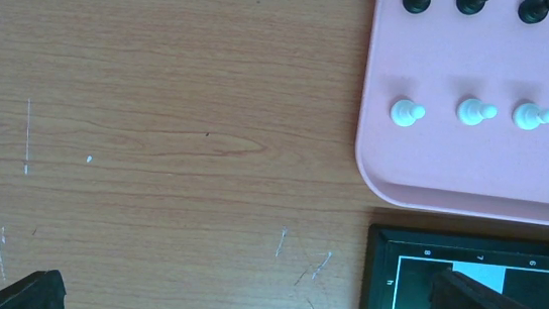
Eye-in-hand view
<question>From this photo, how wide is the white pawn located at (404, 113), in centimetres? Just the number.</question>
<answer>1.5</answer>
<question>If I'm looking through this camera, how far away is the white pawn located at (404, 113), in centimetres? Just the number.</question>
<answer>23.2</answer>
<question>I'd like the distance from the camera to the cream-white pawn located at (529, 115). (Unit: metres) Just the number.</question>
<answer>0.232</answer>
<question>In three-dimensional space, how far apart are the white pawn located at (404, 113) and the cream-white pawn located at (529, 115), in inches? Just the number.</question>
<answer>3.0</answer>
